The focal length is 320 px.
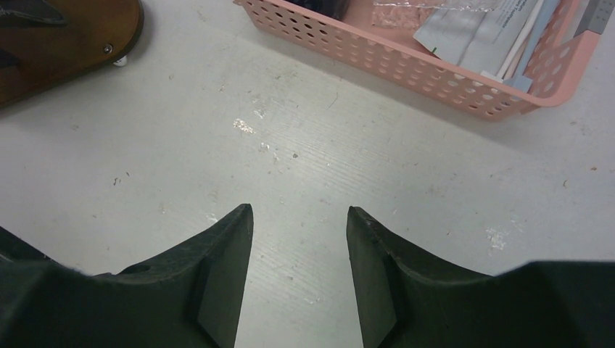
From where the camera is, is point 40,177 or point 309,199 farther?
point 40,177

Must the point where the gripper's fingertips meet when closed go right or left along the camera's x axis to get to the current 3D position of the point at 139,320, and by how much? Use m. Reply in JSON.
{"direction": "left", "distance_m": 0.025}

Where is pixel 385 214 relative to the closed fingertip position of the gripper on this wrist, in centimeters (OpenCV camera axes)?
(8.1, 2.1, 15.8)

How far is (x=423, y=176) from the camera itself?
0.31 meters

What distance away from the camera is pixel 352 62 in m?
0.31

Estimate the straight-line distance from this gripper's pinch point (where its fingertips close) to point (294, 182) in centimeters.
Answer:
17.2

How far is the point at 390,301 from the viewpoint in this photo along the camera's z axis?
0.248ft

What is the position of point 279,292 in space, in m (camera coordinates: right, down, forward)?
(-0.025, 0.118, 0.310)

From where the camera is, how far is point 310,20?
25.9cm

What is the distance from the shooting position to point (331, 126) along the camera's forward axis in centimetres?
32.2

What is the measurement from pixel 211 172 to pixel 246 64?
0.12 m

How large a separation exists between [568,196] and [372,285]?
299mm

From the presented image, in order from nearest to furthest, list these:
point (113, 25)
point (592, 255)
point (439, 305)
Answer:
point (439, 305)
point (592, 255)
point (113, 25)

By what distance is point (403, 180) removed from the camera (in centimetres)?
30.8

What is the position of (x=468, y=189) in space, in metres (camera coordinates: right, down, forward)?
(0.156, 0.015, 0.301)

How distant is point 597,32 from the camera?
0.731ft

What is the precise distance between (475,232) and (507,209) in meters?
0.04

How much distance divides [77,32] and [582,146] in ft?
1.73

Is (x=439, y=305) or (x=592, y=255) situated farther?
(x=592, y=255)

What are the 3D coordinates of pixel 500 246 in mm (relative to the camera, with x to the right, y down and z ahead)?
(182, 69, 292)

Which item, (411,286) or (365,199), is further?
(365,199)

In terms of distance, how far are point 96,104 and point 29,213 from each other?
14.4cm

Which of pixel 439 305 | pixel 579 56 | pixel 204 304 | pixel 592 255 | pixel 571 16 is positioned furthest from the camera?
pixel 592 255

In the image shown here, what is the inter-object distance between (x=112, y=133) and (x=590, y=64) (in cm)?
49.8

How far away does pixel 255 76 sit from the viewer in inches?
13.27

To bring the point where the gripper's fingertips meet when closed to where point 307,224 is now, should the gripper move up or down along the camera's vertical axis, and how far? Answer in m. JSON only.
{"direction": "down", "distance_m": 0.032}

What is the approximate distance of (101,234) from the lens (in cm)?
33.8
